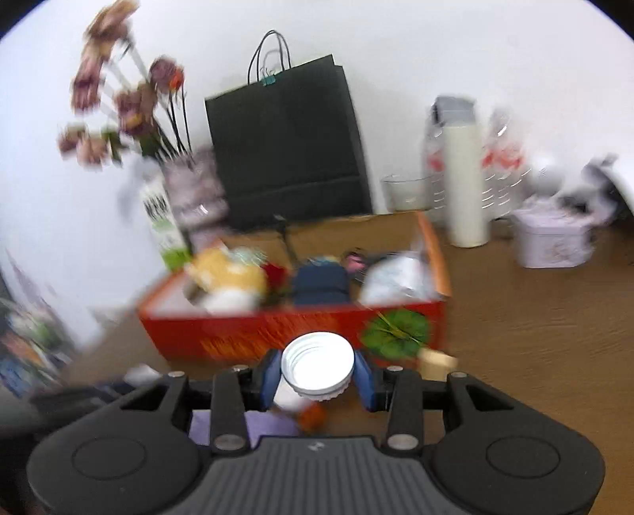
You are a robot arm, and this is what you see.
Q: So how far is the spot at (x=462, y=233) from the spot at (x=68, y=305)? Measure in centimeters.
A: Approximately 162.3cm.
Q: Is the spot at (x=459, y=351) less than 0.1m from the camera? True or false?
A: False
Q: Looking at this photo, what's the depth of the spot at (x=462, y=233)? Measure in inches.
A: Maybe 15.7in.
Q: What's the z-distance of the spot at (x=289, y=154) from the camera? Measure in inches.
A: I'd estimate 17.2in.
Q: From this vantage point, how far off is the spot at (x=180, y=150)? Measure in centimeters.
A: Somewhere near 46.1cm.
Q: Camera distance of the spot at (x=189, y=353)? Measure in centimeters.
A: Roughly 30.0cm from the viewpoint.
